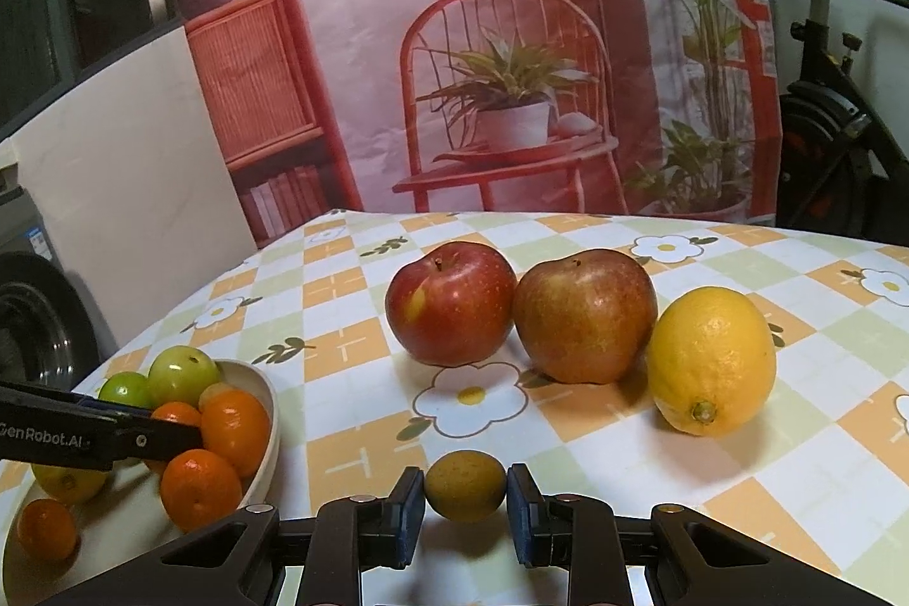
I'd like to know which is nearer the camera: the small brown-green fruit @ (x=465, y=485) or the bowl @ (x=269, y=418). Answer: The small brown-green fruit.
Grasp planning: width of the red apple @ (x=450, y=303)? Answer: 6.6 cm.
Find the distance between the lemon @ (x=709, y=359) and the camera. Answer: 15.0 cm.
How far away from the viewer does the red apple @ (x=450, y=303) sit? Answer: 21.5 cm.
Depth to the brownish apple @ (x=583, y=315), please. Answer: 18.7 cm.
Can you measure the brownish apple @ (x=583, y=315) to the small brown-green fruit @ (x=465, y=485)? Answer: 9.0 cm.
